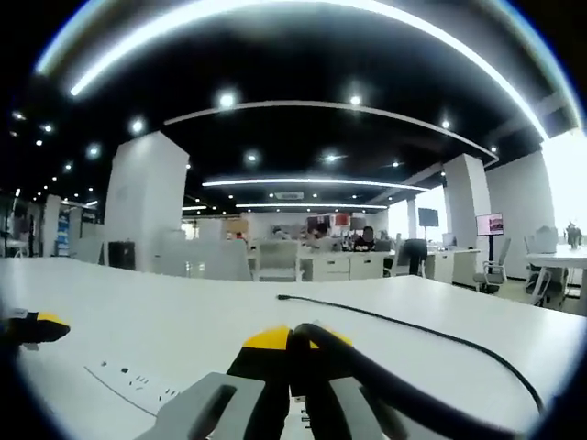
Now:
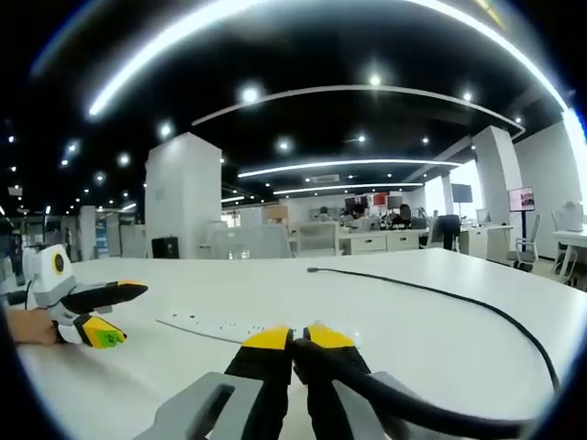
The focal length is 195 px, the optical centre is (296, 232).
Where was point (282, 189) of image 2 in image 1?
[245, 202]
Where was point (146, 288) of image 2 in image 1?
[68, 328]
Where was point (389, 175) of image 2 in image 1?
[354, 196]
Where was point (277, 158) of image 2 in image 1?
[244, 169]
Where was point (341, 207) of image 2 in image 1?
[303, 225]
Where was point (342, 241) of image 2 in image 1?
[303, 261]
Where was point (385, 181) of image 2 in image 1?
[349, 202]
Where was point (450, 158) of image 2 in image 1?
[418, 183]
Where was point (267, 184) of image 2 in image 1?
[230, 196]
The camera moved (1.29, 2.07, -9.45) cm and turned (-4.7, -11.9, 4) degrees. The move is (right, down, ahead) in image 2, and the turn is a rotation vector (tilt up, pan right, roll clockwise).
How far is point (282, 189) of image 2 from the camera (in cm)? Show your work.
In image 1: (245, 202)
Lens distortion: small
With the camera's turn undone = (245, 202) rotated by (4.7, 11.9, -4) degrees = (284, 189)
Disparity in x = 284 - 282 = 2 px, too small to triangulate
Depth by eye ~ 513.2 cm
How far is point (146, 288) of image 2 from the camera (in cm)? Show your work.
In image 1: (68, 328)
Lens distortion: too large to triangulate
Depth by eye ~ 21.4 cm
